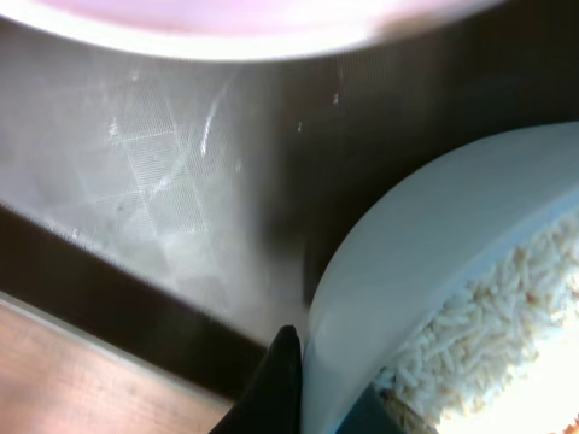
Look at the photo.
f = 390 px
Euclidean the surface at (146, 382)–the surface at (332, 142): 3.6 in
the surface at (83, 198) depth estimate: 3.8 in
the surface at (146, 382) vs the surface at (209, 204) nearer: The surface at (209, 204)
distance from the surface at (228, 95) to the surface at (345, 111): 1.0 in
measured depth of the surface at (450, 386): 3.5 in
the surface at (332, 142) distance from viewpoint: 3.5 in
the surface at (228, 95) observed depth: 3.4 in
